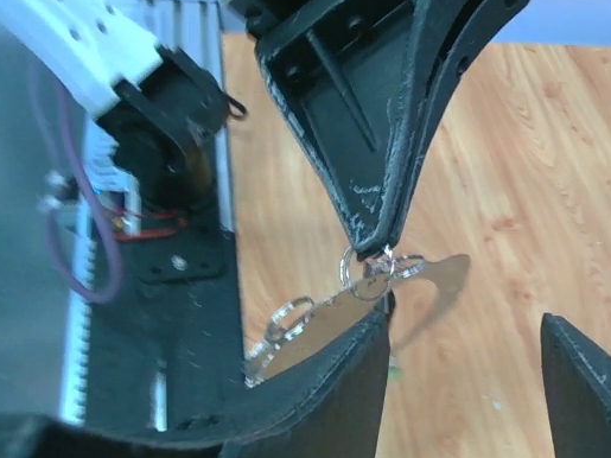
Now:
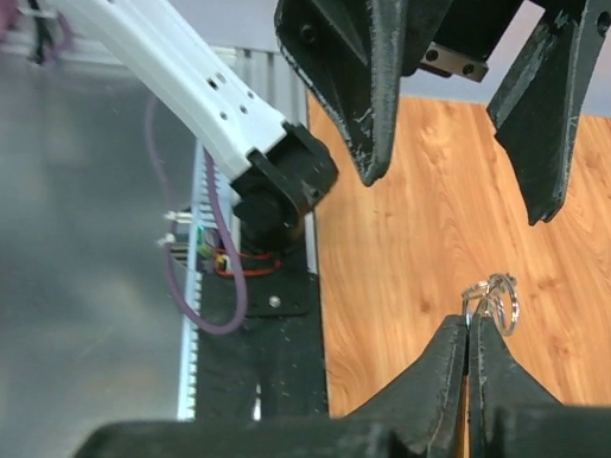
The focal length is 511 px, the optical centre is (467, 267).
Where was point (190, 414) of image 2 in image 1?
[80, 397]
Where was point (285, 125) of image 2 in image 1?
[160, 49]
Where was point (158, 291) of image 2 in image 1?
[38, 262]
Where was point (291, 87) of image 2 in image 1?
[201, 30]
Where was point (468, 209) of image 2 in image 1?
hidden
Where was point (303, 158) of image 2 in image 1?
[186, 91]
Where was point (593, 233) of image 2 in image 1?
[555, 167]
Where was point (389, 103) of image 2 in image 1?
moved
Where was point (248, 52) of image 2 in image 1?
[151, 1]
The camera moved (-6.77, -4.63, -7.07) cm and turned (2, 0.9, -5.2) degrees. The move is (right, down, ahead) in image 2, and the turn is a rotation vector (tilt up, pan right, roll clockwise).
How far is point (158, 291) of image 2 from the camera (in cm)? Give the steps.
In image 1: (38, 262)
Lens distortion: small
With the camera's turn undone = (38, 262) rotated by (-2, -0.9, 5.2) degrees = (26, 240)
Shift in x = 26 - 158 = -132 px
Pixels from centre = 26 - 467 = -441 px
Depth = (focal length * move right - pixels from centre * move ahead) / shift = (511 * (-6.77) - (-441) * (-7.07)) / (-132) = (-3459.47 - 3117.87) / (-132) = -6577.34 / (-132) = 49.8 cm
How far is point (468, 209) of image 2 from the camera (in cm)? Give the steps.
In image 1: hidden, so can't triangulate
Estimated depth ~ 68.1 cm
